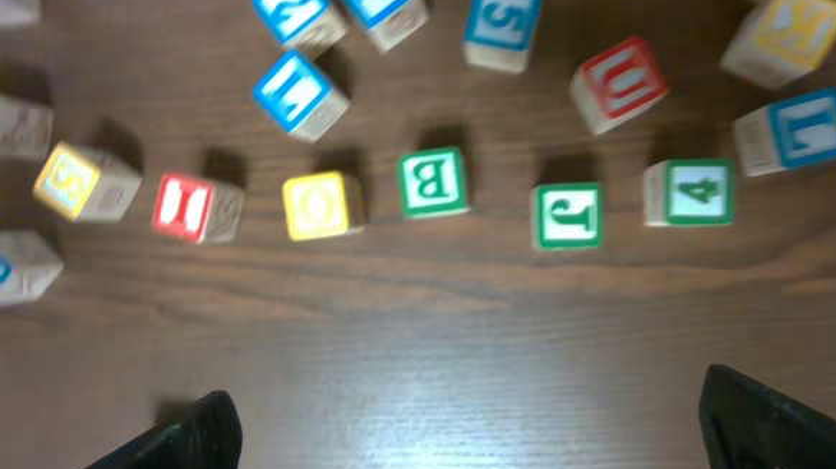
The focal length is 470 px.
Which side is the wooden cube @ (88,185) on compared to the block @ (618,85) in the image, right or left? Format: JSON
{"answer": "left"}
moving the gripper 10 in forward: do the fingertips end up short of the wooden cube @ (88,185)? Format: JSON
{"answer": false}
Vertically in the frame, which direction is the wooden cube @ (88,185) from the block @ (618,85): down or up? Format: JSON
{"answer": "down"}
